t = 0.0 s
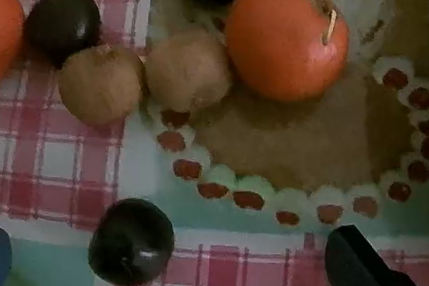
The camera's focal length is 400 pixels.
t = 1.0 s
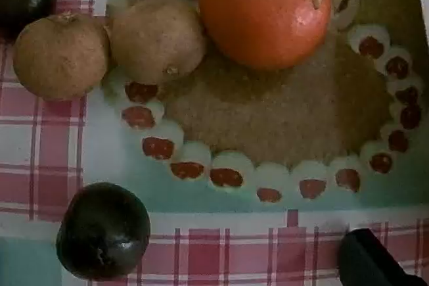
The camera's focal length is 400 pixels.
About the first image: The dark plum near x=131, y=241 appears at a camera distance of 4.2 inches.
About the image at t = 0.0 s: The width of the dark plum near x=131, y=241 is 0.9 inches.
